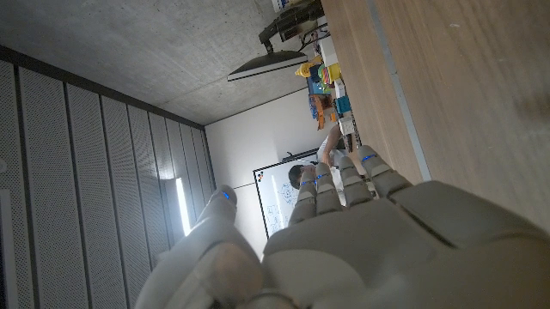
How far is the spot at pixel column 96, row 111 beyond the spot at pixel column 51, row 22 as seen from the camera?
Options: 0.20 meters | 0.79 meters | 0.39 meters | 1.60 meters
0.39 meters
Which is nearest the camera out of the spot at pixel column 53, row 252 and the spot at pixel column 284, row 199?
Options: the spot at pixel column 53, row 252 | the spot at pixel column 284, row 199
the spot at pixel column 53, row 252
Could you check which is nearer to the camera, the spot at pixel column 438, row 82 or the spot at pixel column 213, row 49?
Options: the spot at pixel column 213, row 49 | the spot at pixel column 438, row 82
the spot at pixel column 438, row 82
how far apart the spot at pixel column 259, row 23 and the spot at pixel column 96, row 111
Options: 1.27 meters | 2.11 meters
1.27 meters
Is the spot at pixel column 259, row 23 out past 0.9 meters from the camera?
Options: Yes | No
Yes
